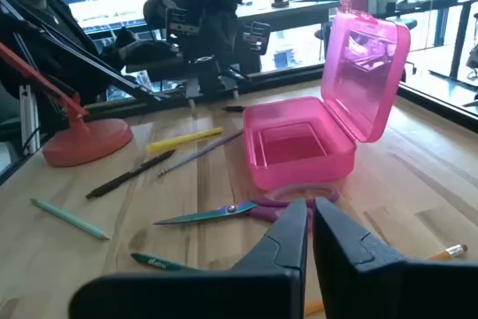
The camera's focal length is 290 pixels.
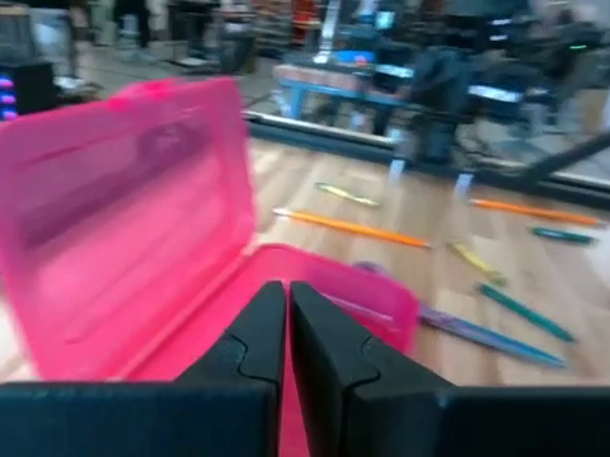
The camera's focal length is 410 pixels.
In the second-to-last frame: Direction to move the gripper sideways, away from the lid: left.
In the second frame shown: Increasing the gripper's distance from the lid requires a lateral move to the right.
